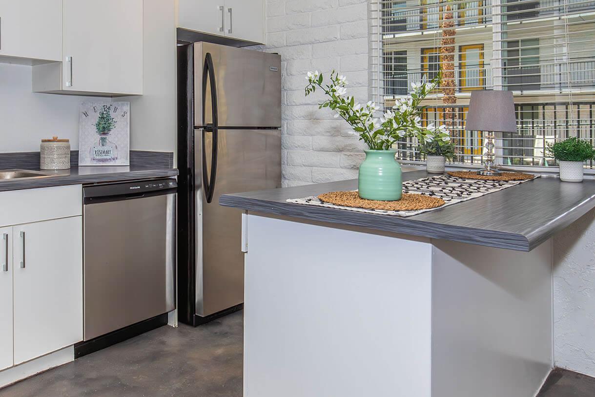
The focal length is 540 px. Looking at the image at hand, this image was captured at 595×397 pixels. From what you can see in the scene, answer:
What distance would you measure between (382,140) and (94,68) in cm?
199

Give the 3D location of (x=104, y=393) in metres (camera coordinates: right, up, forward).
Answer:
(-0.86, -0.84, 2.47)

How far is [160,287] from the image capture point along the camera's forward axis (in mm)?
3128

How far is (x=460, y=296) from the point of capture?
1.65 m

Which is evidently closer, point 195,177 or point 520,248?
point 520,248

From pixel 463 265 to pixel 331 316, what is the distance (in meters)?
0.41

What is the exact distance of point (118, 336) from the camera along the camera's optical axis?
9.74 ft

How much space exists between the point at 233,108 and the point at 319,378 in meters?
1.91

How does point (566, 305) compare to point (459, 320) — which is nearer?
point (459, 320)

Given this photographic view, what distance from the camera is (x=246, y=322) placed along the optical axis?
76.0 inches

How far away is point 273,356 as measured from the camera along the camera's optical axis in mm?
1856

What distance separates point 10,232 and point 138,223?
720mm

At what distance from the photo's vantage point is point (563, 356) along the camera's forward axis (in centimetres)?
295

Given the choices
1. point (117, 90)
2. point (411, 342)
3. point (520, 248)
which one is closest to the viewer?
point (520, 248)

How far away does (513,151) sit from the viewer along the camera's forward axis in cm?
295

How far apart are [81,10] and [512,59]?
7.78 feet

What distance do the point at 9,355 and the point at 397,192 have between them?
188 cm

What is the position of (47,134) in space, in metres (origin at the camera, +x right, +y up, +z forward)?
(-1.51, 0.39, 3.13)

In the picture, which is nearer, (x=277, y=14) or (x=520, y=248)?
(x=520, y=248)

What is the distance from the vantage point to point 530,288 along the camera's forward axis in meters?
2.43

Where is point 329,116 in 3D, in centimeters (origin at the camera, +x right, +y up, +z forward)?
(20, 54, 350)

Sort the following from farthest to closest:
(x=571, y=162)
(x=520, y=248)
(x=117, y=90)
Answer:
(x=117, y=90) → (x=571, y=162) → (x=520, y=248)

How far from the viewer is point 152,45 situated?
3.17 m
